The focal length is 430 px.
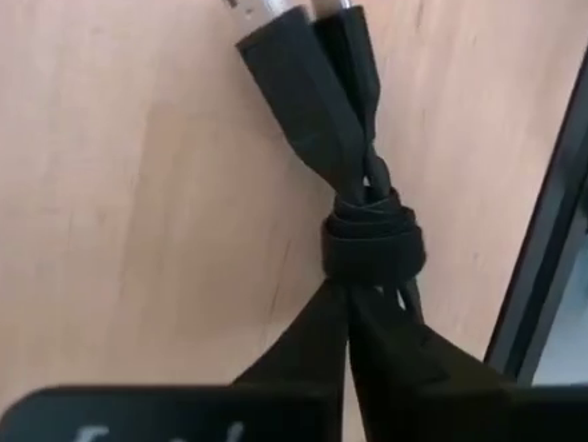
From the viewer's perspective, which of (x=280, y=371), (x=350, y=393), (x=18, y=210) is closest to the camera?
(x=280, y=371)

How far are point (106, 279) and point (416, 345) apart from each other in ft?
0.208

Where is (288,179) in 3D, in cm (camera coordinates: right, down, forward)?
(-0.1, -0.9, 9.3)

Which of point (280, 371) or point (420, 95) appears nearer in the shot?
point (280, 371)

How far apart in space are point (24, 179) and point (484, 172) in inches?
3.91

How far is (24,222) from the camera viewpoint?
85 mm

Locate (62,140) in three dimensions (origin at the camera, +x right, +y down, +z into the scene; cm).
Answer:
(-4.4, -1.5, 8.3)

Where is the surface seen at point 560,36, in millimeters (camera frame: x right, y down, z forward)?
(62, -43, 99)

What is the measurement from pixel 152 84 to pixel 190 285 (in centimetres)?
4.2

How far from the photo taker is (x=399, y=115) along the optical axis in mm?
95

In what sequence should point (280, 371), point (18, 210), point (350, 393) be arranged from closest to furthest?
point (280, 371) < point (18, 210) < point (350, 393)

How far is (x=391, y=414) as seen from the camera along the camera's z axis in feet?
0.225

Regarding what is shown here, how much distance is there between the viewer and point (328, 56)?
8.5cm

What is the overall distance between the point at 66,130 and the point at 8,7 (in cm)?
2.2

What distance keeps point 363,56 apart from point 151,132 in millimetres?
44

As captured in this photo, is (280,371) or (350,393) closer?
(280,371)

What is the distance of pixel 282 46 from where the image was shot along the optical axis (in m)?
0.080

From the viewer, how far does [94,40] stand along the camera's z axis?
80mm

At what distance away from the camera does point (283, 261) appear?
98 millimetres

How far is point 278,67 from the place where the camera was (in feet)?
0.269

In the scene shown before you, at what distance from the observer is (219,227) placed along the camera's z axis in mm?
93

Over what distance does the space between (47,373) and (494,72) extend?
0.390 feet
